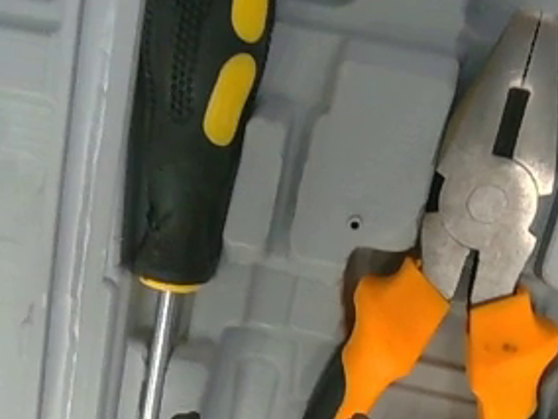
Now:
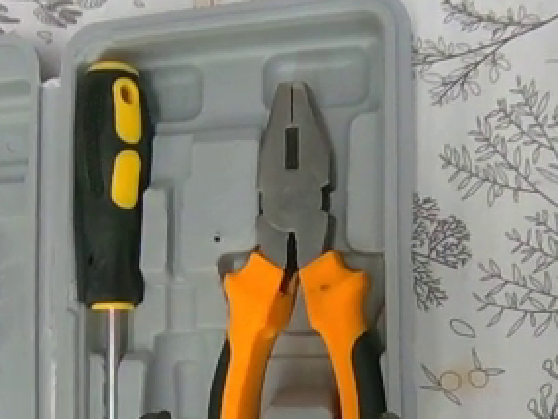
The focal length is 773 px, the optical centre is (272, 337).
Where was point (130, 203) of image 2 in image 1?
[227, 138]
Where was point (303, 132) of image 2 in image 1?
[535, 101]
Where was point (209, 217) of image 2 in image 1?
[347, 187]
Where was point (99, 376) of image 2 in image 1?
[137, 372]
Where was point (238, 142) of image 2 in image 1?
[419, 78]
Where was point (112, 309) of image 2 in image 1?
[171, 291]
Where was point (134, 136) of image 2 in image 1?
[255, 31]
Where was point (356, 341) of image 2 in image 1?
out of view
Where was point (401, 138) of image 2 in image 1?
out of view
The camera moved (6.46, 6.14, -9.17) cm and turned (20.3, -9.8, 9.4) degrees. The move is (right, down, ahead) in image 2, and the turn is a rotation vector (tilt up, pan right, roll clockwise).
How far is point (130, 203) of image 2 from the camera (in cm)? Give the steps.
In image 1: (227, 138)
Lens distortion: small
Without the rotation = (227, 138) rotated by (-20.3, 9.8, -9.4) degrees = (351, 415)
Shift in x = 351 − 130 = 221 px
Pixels from centre = 351 − 272 = 79 px
Depth = (focal length × move right − pixels from centre × move ahead) / shift = (773 × 6.46 − 79 × (-9.17)) / 221 = (4993.58 − (-724.43)) / 221 = 5718.01 / 221 = 25.9 cm
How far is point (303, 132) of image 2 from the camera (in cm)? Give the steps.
In image 1: (535, 101)
Lens distortion: small
Without the rotation = (535, 101) rotated by (-20.3, 9.8, -9.4) degrees = (653, 324)
Shift in x = 653 − 303 = 350 px
Pixels from centre = 653 − 272 = 381 px
Depth = (focal length × move right − pixels from centre × move ahead) / shift = (773 × 6.46 − 381 × (-9.17)) / 350 = (4993.58 − (-3493.77)) / 350 = 8487.35 / 350 = 24.2 cm
